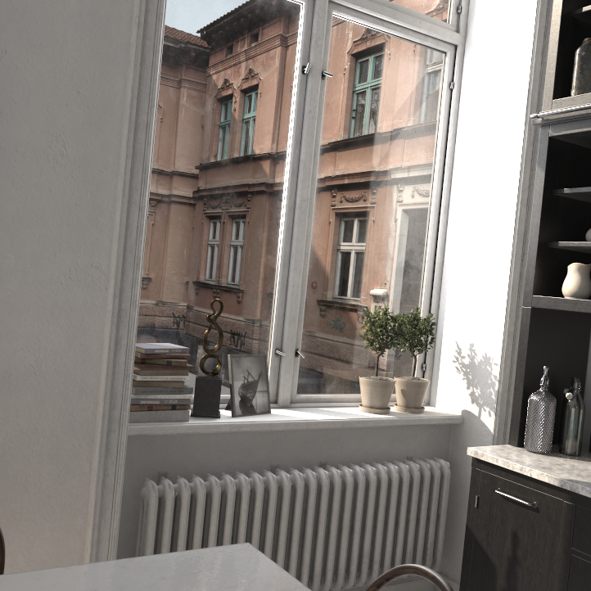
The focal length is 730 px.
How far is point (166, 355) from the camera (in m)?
2.87
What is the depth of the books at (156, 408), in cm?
286.7
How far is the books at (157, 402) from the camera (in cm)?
286.7
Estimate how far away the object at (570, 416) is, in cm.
295.0
